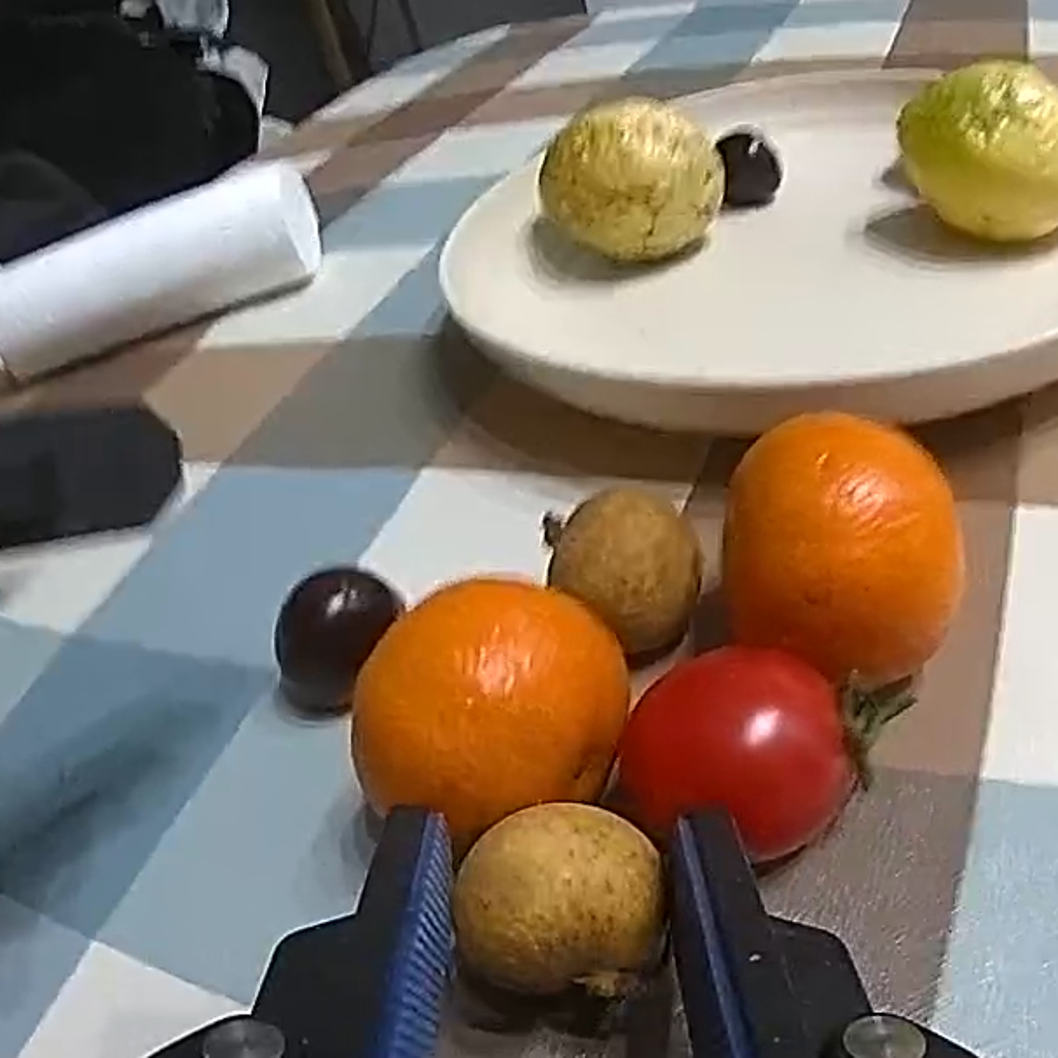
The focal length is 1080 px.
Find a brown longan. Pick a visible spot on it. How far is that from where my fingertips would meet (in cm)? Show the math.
Where the fingertips would meet: pixel (563, 877), depth ≈ 12.9 cm
Brown longan: pixel (625, 570), depth ≈ 17.8 cm
Forward = object depth - fingertip depth = 17.8 - 12.9 = 4.9 cm
Right of the fingertips ≈ 1.1 cm
Down from the fingertips ≈ -3.8 cm
Total distance = sqrt(forward^2 + right^2 + down^2) = sqrt(4.9^2 + 1.1^2 + (-3.8)^2) = 6.3 cm
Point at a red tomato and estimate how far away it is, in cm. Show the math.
Position in the image: (737, 744)
Edge pixels: (628, 720), (856, 779)
Size in the image = sqrt((856 - 628)^2 + (779 - 720)^2) = 236 px
Actual size ≈ 3.3 cm
Distance = focal length * actual size / size in the image = 1080 * 3.3 / 236 = 15.1 cm
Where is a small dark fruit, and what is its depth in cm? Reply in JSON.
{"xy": [753, 163], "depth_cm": 31.1}
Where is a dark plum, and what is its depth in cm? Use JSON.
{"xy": [339, 631], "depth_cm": 19.2}
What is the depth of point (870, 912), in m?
0.143
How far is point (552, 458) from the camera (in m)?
0.249
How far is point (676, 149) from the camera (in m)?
0.279
